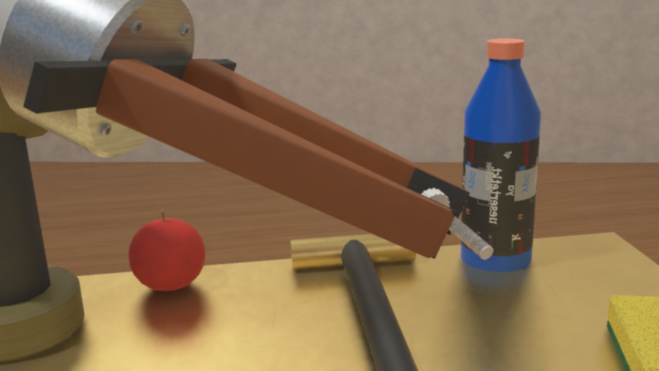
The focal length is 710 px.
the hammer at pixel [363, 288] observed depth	0.538 meters
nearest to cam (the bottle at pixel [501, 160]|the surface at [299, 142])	the surface at [299, 142]
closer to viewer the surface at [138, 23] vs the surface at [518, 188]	the surface at [138, 23]
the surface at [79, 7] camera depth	0.242 meters
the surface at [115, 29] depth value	0.240 meters
